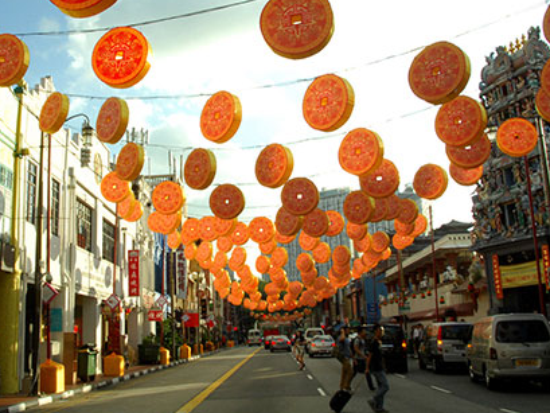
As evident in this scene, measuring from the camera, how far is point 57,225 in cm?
2311

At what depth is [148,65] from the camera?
10.5 metres

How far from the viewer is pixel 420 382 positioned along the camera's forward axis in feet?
66.6

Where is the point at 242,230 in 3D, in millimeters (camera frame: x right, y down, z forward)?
(-1498, 1087, 27792)

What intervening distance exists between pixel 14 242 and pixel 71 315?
18.9 feet

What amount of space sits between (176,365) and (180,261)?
19.4m

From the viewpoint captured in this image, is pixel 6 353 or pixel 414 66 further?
pixel 6 353

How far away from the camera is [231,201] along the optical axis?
20.3m

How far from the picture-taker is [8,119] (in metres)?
19.1

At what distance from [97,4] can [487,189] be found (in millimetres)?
35816

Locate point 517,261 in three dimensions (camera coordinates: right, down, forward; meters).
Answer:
(14.01, 3.19, 38.31)

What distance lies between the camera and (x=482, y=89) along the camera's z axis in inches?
1616

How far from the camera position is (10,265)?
1805cm

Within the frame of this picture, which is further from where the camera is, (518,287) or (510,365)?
(518,287)

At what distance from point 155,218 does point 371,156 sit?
1185 centimetres

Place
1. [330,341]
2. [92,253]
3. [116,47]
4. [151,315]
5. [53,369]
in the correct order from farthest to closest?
[330,341] → [151,315] → [92,253] → [53,369] → [116,47]

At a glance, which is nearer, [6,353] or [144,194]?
[6,353]

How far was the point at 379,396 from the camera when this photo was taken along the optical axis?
491 inches

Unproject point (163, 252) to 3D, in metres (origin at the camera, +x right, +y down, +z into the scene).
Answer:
(-8.79, 3.59, 47.66)

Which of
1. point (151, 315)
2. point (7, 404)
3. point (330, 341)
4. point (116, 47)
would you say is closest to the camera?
point (116, 47)

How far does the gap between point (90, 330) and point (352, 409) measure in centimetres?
1882

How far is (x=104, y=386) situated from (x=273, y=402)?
31.5 ft

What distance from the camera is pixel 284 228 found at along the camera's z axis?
23.5 meters
